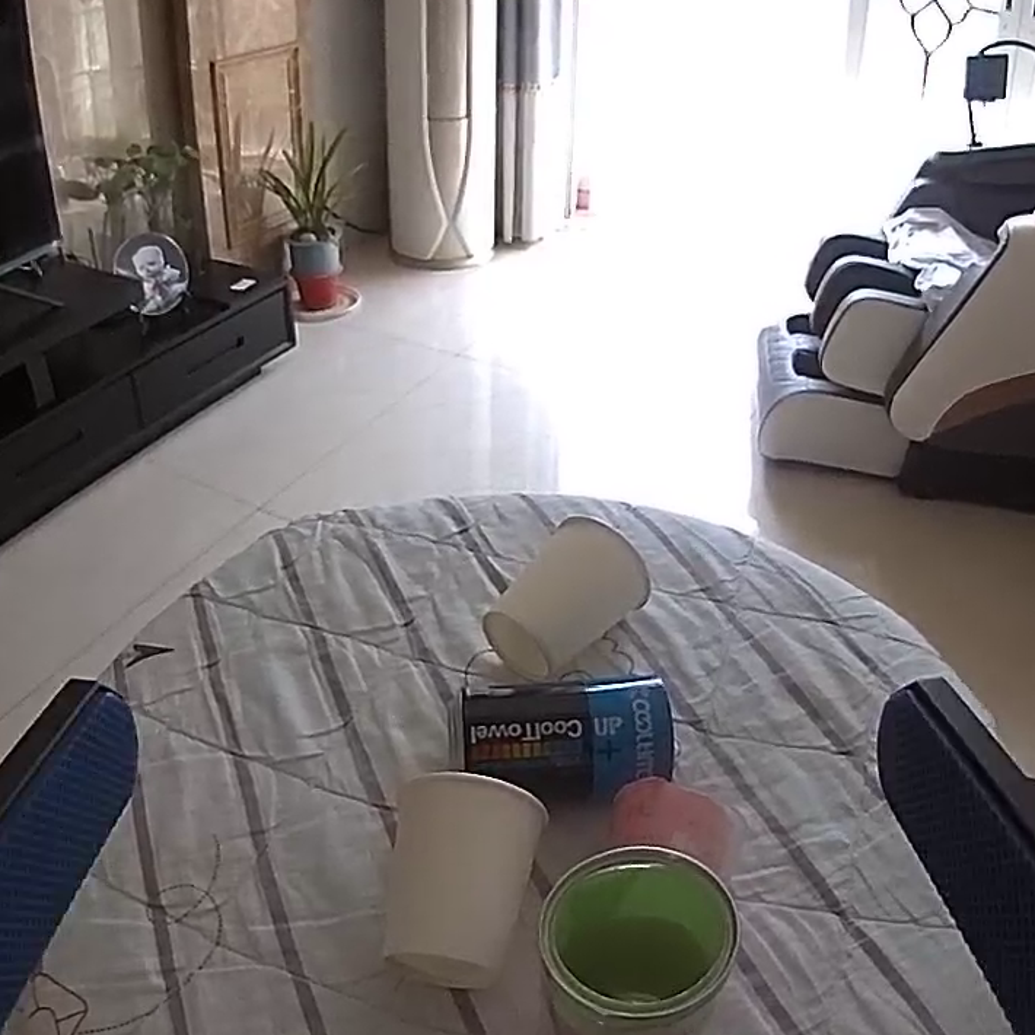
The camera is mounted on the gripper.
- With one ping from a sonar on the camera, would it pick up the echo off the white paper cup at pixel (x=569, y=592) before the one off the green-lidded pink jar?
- no
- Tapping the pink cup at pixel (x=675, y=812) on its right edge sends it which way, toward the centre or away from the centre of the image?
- toward the centre
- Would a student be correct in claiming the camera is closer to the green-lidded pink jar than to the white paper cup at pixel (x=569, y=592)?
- yes
